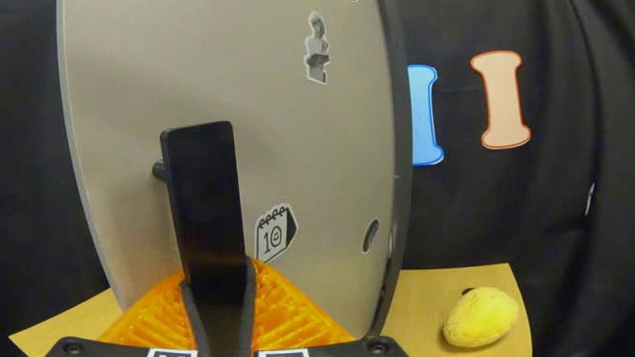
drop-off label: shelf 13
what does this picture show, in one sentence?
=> a gripper with orange ribbed fingers is up against a grey door-like panel with a black handle, with a yellow fruit on a wooden surface to the right and dark cloth behind.
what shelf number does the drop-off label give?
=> shelf 13
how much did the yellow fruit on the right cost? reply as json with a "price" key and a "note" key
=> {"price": null, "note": "can't tell the price from the photo"}
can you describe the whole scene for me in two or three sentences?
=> a big grey panel with a black handle and a few black and white stickers fills much of the view, with an orange and black gripper in front of it. to the right, a yellow fruit that looks like a mango sits on a light wooden surface. behind it all hangs dark cloth with a blue shape and a peach shape on it, both wider at the ends.
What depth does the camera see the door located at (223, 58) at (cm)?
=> roughly 14.0cm
